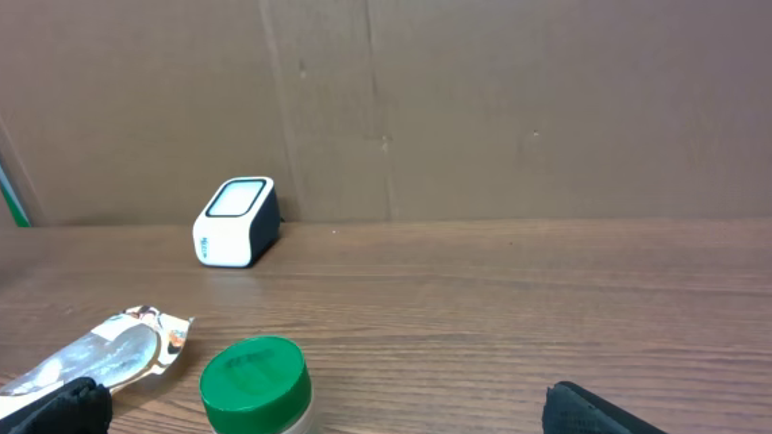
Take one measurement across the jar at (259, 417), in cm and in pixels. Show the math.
Actual size: about 6.0 cm
Endpoints: (214, 430), (314, 402)
Apparent size = sqrt((314 - 214)^2 + (430 - 402)^2) = 104 px
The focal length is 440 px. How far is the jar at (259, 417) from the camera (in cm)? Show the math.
Depth = focal length * actual size / apparent size = 440 * 6.0 / 104 = 25.4 cm
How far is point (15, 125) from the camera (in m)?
0.836
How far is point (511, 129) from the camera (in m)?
0.545
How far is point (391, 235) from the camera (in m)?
0.605
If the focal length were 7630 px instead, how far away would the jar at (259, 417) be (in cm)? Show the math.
Depth = focal length * actual size / apparent size = 7630 * 6.0 / 104 = 440.2 cm
